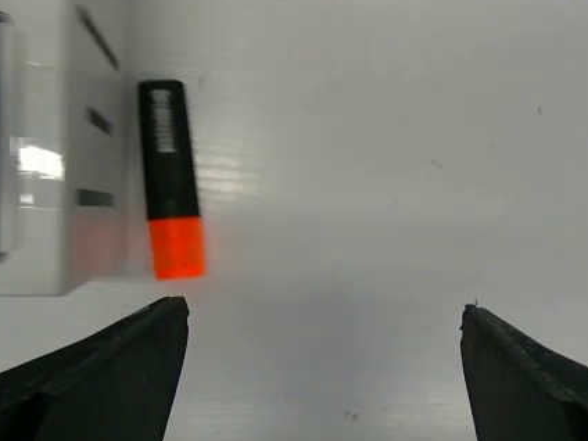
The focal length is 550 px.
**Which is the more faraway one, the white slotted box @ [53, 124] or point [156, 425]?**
the white slotted box @ [53, 124]

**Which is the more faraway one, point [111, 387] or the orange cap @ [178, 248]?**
the orange cap @ [178, 248]

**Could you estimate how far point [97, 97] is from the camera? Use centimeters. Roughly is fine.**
approx. 22 cm

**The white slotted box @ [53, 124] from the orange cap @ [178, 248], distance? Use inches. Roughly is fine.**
approx. 5 in

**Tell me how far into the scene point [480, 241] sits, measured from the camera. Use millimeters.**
approx. 334 mm

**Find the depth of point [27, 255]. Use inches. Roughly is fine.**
approx. 7 in

